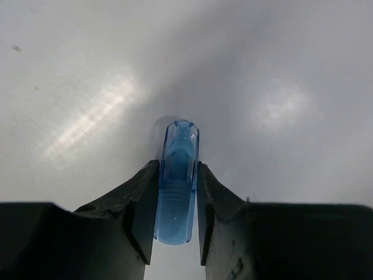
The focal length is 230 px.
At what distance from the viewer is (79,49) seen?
0.429 ft

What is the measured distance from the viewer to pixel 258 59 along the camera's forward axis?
0.475 feet

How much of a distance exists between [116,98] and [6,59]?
6.3 cm

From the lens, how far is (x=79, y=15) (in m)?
0.126

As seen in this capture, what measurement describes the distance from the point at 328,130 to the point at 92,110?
162 mm

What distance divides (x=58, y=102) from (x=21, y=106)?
2.2cm

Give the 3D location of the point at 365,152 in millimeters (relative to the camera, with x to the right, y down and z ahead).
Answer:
(136, 8, 172)

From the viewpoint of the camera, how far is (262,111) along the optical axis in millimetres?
154

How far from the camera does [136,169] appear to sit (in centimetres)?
15.4

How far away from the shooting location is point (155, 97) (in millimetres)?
143

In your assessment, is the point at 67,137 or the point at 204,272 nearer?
the point at 204,272

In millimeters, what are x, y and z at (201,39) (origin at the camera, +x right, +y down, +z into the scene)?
(9, -62, 138)

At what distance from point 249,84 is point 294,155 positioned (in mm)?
63

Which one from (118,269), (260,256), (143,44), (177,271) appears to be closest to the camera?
(260,256)

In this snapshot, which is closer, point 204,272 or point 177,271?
point 204,272

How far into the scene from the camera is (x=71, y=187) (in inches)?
5.95

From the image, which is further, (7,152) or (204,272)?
(7,152)

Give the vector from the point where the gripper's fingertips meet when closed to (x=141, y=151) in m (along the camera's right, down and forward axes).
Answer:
(-0.024, -0.011, 0.001)

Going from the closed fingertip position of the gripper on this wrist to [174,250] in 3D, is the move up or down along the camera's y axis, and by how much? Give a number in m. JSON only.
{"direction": "down", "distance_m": 0.065}

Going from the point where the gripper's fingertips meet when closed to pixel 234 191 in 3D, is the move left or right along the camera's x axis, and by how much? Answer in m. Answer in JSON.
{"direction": "right", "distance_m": 0.041}

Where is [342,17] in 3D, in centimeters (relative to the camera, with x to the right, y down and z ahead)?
(9.9, -7.9, 14.4)

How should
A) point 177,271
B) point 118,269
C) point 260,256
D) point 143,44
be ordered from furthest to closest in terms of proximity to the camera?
point 177,271, point 143,44, point 118,269, point 260,256

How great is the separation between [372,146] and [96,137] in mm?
199

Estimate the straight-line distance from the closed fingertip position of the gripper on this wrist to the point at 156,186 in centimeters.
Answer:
2.6

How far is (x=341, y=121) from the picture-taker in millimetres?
163

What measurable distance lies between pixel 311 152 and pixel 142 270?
0.138 metres

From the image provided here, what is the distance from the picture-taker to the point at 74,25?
12.8cm
